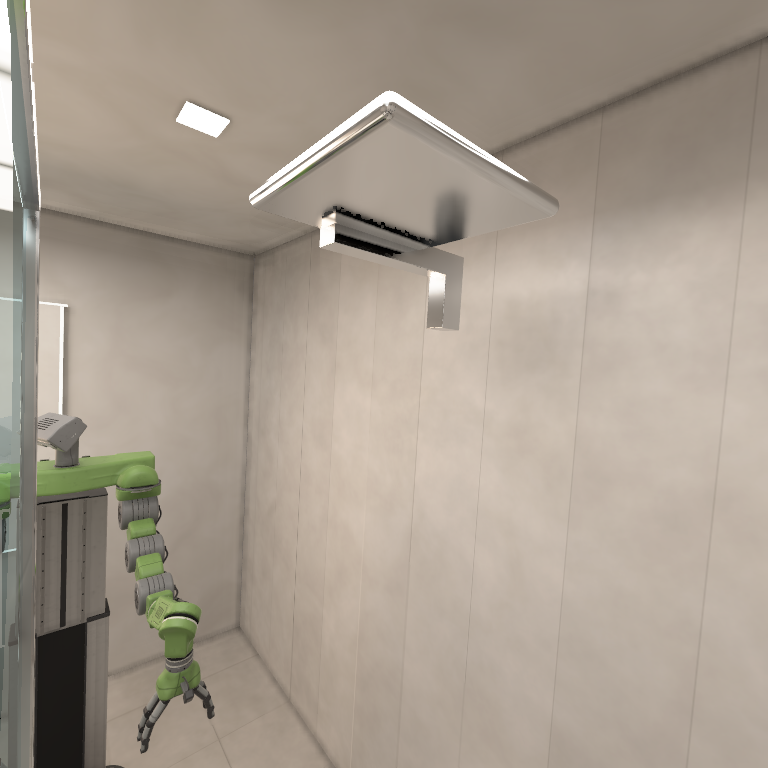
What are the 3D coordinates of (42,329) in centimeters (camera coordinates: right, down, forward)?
(-177.6, -28.3, 205.3)

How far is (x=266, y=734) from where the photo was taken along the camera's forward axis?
6.867ft

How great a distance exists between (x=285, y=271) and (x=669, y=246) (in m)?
1.991

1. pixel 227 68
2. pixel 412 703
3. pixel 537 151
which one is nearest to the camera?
pixel 227 68

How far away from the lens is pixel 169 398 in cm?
249.9

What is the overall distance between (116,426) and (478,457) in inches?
84.49

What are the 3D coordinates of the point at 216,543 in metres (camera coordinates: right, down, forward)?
(-1.171, 1.116, 2.761)

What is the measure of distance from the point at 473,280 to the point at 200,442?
2141mm

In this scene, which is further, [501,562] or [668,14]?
[501,562]

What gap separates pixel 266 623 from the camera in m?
2.564

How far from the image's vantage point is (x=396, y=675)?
161.3 cm

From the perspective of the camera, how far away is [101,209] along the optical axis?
2.024 metres

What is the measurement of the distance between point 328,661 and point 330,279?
194.2cm

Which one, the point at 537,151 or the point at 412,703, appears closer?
the point at 537,151

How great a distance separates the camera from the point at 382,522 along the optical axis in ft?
5.547

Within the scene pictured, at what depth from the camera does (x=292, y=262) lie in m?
2.343

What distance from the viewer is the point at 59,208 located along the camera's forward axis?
2.045 m

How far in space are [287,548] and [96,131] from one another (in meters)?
2.127

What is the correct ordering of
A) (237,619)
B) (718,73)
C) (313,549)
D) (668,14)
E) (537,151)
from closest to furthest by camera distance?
(668,14)
(718,73)
(537,151)
(313,549)
(237,619)

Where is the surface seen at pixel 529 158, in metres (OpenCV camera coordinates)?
(0.438, -0.679, 1.189)

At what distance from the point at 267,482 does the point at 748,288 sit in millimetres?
2468

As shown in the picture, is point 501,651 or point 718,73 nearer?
point 718,73

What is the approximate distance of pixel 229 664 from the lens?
2.551 m
